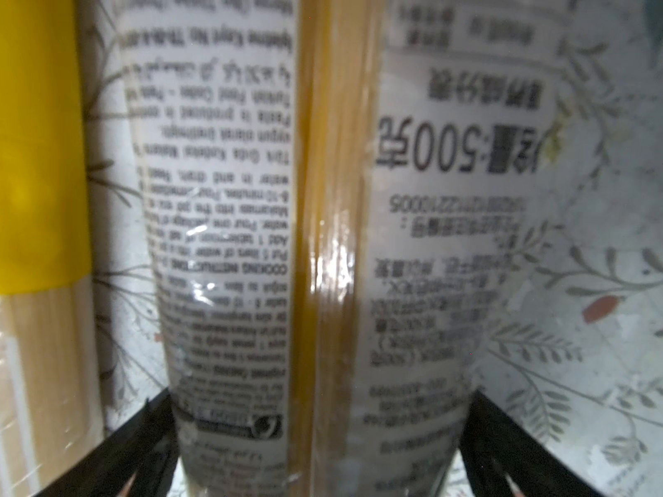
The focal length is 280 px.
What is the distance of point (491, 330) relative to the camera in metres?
0.090

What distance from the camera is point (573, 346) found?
0.093 metres

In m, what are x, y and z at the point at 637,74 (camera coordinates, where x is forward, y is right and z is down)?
(0.069, 0.074, -0.040)

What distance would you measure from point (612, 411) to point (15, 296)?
0.585 ft

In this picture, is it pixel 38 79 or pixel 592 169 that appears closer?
pixel 38 79

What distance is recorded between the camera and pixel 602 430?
0.103 metres

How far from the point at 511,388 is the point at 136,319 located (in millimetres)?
125

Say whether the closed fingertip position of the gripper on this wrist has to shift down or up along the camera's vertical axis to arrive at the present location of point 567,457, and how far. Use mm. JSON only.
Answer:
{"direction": "down", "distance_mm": 23}

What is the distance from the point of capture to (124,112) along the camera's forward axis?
67 mm

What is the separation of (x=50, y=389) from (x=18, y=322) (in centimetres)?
2.0

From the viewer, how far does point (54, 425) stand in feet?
0.244

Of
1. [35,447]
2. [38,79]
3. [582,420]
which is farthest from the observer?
[582,420]

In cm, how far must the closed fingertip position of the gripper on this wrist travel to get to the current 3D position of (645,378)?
10.9

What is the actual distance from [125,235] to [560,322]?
0.133m

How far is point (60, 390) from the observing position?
73mm

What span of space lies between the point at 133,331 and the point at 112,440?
0.031 metres

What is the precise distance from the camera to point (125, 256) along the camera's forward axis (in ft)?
0.261

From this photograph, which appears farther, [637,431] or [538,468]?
[637,431]

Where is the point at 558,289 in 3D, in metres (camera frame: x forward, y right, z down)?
(0.086, 0.068, 0.011)

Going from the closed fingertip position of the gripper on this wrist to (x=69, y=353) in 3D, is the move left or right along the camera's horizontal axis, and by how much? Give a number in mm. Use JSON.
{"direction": "left", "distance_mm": 66}

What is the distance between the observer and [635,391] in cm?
9.8

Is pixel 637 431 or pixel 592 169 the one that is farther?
pixel 637 431

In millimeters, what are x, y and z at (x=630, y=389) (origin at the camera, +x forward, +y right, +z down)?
(98, 100, 44)

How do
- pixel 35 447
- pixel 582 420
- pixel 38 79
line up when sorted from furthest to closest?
pixel 582 420 > pixel 35 447 > pixel 38 79

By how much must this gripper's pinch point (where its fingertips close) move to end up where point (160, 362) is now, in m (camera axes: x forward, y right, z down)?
(-0.005, -0.052, -0.013)

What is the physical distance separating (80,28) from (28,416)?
9.0 cm

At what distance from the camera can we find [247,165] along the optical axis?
0.160ft
